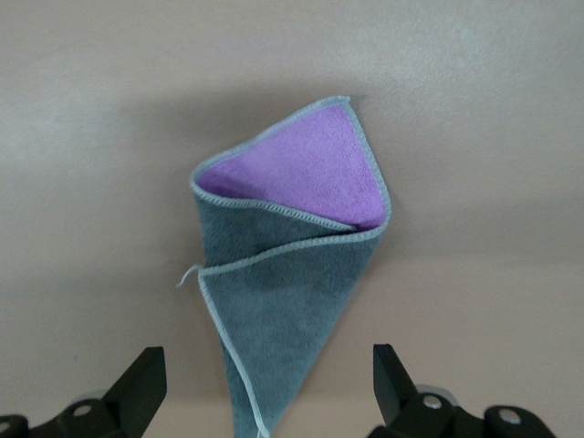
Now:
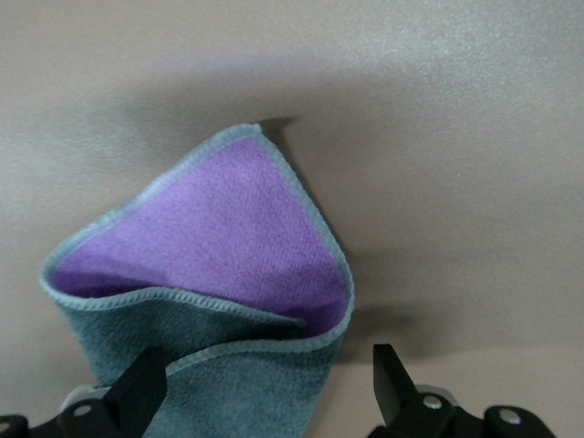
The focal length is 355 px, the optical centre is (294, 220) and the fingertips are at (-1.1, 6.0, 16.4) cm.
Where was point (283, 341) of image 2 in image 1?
[344, 235]
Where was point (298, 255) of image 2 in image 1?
[356, 184]
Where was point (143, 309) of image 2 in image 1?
[249, 213]
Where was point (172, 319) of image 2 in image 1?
[265, 223]
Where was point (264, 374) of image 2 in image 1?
[325, 260]
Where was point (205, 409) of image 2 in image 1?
[277, 288]
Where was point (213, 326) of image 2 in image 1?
[292, 229]
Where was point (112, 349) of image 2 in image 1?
[228, 237]
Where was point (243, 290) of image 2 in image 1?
[316, 205]
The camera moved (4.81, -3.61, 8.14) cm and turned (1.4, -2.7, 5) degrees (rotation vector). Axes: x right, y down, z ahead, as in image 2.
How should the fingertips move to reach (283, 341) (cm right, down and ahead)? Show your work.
Match in image 1: (344, 235)
Lens distortion: small
With the camera's turn undone = (344, 235) rotated by (-1.4, 2.7, -5) degrees = (363, 239)
Disparity in y = 239 - 341 = -102 px
Pixels from centre = 239 - 220 = 19 px
Depth = (focal length * move down - pixels from centre * move ahead) / disparity = (355 * (-3.61) - 19 * 8.14) / (-102) = (-1281.55 - 154.66) / (-102) = -1436.21 / (-102) = 14.1 cm
Right of the camera = (x - centre x) * depth / focal length = (283 - 294) * 14.1 / 355 = -0.4 cm
Down from the camera = (y - centre y) * depth / focal length = (341 - 220) * 14.1 / 355 = 4.8 cm
From the fingertips = (right, down, depth) - fingertips = (-0.4, 4.8, 14.1) - (-1.1, 6.0, 16.4) = (0.7, -1.2, -2.3) cm
Would closing now pinch that exact spot? maybe
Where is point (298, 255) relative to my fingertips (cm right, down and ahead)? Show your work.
Match in image 1: (356, 184)
Lens distortion: small
With the camera's turn undone = (356, 184) rotated by (-1.4, 2.7, -5) degrees = (370, 186)
Disparity in x = 370 - 298 = 72 px
Pixels from centre = 370 - 294 = 76 px
Depth = (focal length * move right - pixels from centre * move ahead) / disparity = (355 * 4.81 - 76 * 8.14) / 72 = (1707.55 - 618.64) / 72 = 1088.91 / 72 = 15.1 cm
Right of the camera = (x - centre x) * depth / focal length = (298 - 294) * 15.1 / 355 = 0.2 cm
Down from the camera = (y - centre y) * depth / focal length = (255 - 220) * 15.1 / 355 = 1.5 cm
From the fingertips = (right, down, depth) - fingertips = (0.2, 1.5, 15.1) - (-1.1, 6.0, 16.4) = (1.3, -4.5, -1.3) cm
Would closing now pinch that exact spot? no
